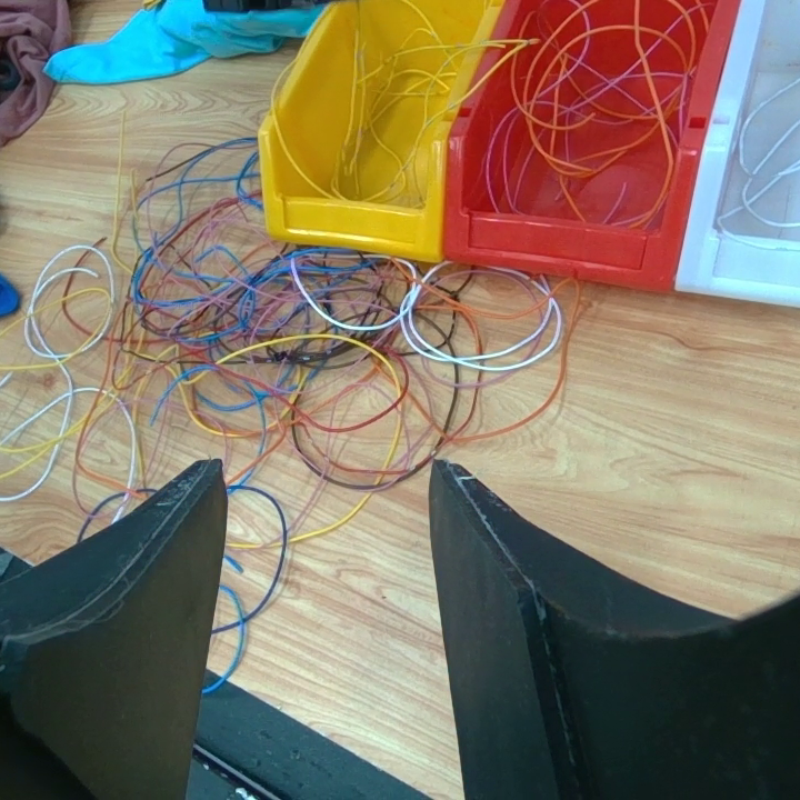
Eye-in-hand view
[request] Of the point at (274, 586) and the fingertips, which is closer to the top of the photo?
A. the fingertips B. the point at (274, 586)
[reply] A
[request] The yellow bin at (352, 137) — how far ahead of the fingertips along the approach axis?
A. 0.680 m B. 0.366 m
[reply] B
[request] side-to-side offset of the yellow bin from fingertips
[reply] right: 0.018 m
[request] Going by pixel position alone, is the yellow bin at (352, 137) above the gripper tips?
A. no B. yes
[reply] B
